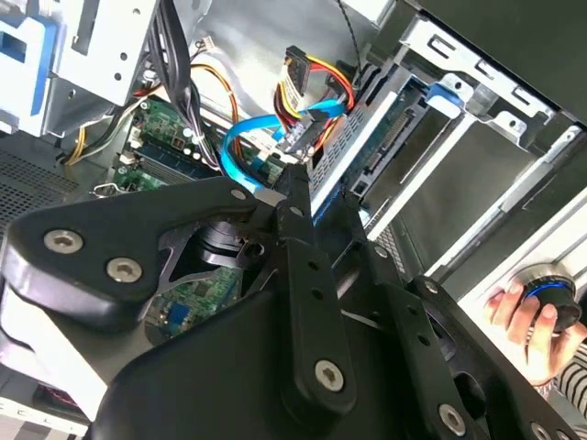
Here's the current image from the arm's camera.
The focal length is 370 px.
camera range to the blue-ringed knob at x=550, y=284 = 16.0 inches.
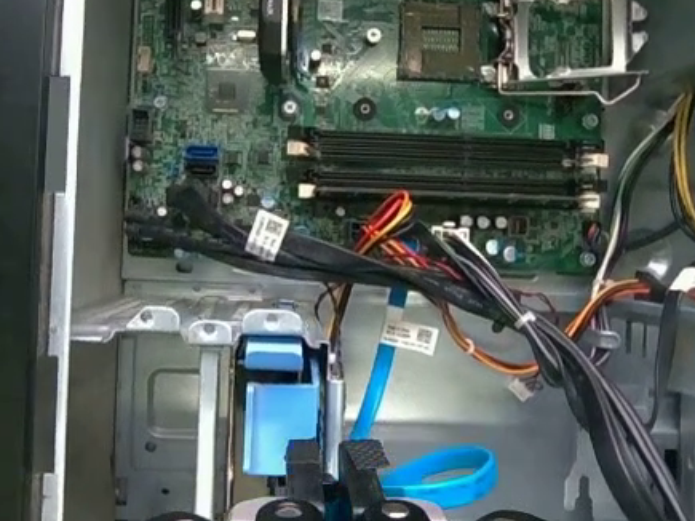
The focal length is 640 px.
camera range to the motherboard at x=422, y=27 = 12.9 inches.
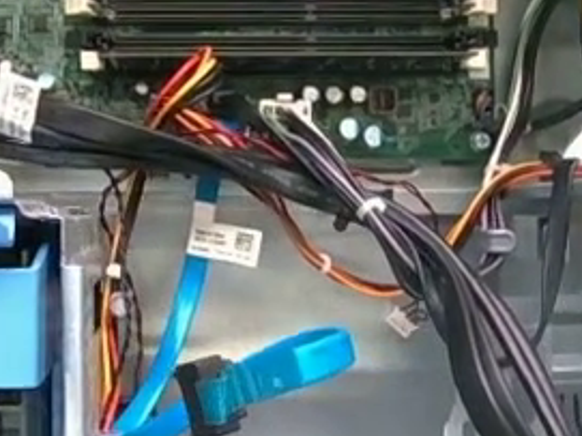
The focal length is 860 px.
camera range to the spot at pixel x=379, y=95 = 12.9 inches.
